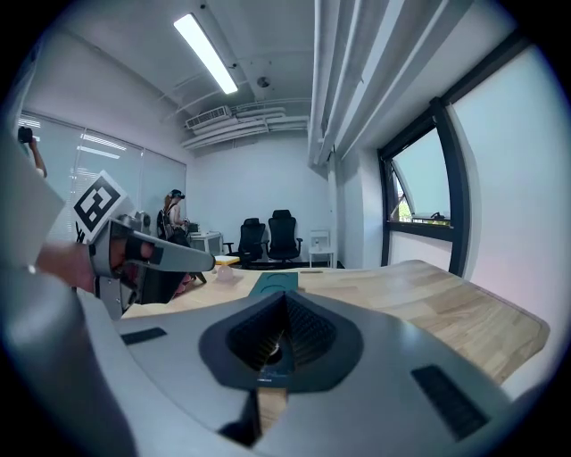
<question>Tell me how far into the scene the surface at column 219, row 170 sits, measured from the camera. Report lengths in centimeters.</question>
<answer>Approximately 272.2 cm.</answer>
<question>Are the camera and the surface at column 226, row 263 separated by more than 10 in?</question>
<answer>yep</answer>
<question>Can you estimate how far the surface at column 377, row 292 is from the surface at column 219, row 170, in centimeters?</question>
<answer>Roughly 331.3 cm.</answer>
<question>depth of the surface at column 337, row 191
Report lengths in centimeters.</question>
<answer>Approximately 227.5 cm.</answer>
